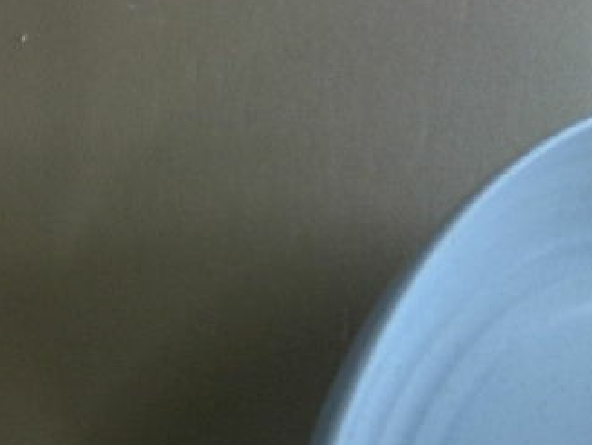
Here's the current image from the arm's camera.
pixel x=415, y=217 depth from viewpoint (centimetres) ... 22.5
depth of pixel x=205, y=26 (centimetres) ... 20.0
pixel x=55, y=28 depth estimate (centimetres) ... 18.4
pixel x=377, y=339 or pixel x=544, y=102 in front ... pixel x=377, y=339
